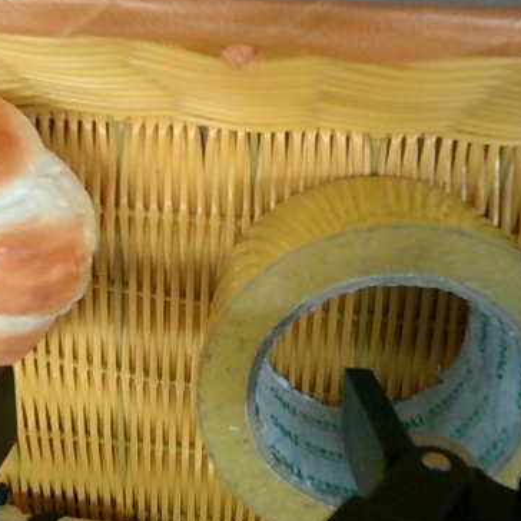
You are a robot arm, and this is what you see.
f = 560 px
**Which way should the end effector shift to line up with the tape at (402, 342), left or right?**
right

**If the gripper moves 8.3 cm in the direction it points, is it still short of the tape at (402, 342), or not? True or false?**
False.

